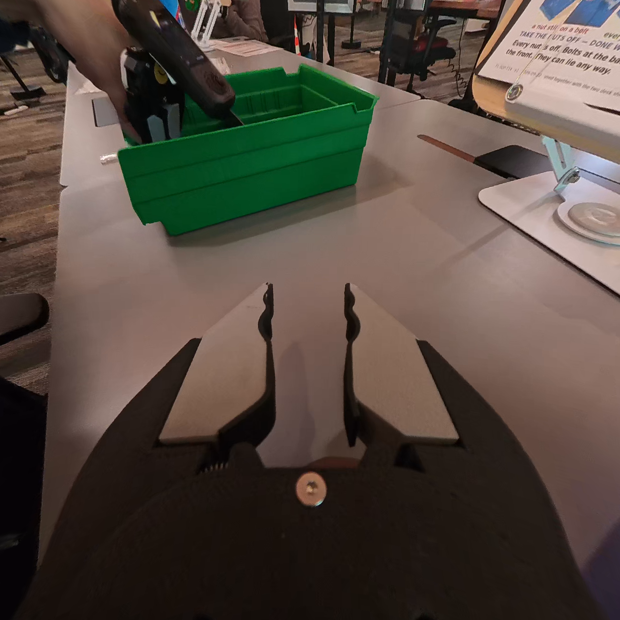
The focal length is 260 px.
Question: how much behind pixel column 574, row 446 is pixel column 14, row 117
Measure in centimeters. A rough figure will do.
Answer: 284 cm

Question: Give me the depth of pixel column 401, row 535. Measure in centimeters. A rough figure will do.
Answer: 4 cm

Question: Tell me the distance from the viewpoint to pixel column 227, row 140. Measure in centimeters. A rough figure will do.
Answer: 27 cm

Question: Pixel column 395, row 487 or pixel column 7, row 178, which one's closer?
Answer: pixel column 395, row 487

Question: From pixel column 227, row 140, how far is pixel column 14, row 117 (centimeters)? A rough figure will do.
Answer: 478 cm

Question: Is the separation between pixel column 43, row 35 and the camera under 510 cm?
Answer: yes

